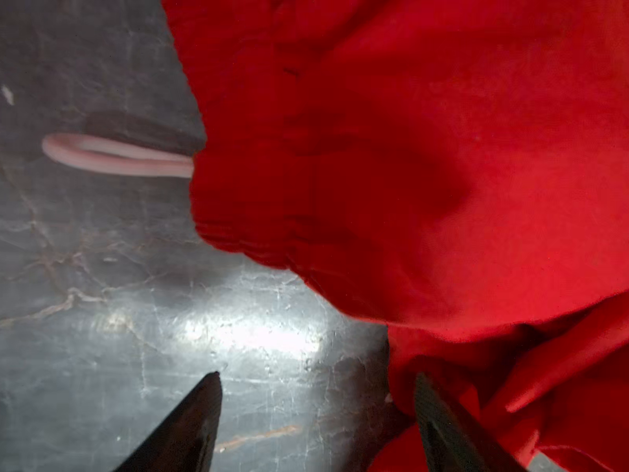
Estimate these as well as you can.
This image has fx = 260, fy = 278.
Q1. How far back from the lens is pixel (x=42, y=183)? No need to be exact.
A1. Pixel (x=42, y=183) sits about 10 cm away.

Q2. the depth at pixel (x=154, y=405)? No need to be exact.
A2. It's roughly 13 cm from the lens.

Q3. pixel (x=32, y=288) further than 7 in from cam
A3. No

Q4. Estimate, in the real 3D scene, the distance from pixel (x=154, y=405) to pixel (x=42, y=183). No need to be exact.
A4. That's roughly 11 cm.

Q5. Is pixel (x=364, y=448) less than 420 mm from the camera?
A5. Yes

